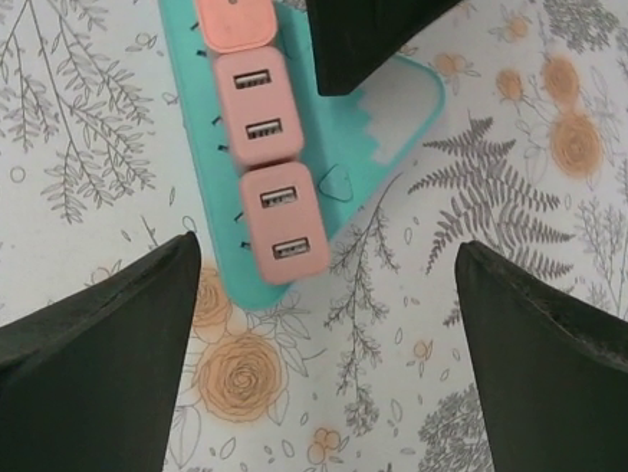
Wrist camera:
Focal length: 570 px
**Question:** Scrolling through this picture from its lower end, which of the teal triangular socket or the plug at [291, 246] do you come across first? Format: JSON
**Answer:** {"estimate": "the plug"}

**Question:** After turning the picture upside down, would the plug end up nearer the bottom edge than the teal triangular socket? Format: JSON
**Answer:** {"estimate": "no"}

